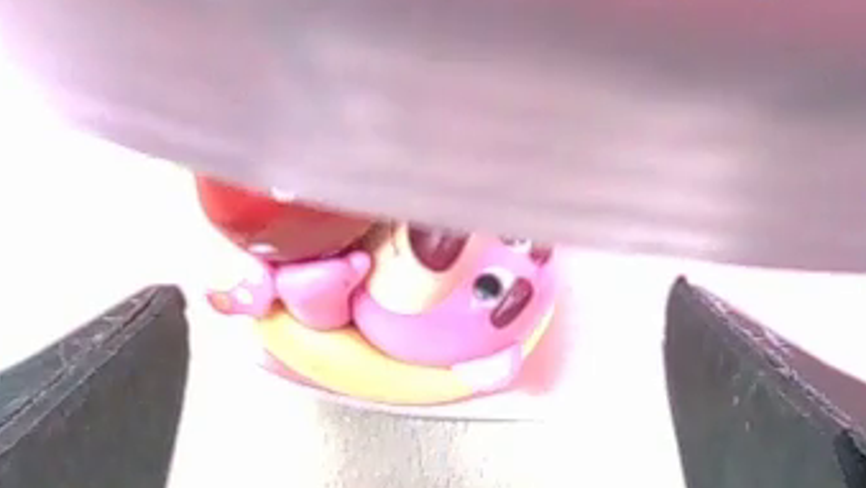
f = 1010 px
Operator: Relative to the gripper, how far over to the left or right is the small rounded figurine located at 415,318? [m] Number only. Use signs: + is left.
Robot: 0.001
